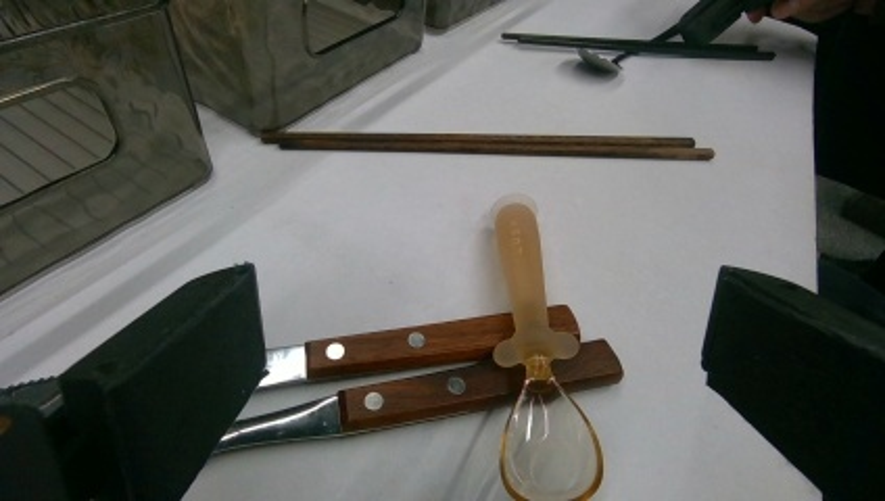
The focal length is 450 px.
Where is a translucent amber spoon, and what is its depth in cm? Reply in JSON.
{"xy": [552, 451], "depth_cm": 13.0}
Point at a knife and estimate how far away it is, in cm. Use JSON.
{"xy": [378, 406], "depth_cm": 14.0}
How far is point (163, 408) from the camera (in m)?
0.06
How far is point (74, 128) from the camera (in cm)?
20.1
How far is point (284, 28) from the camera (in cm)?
20.4
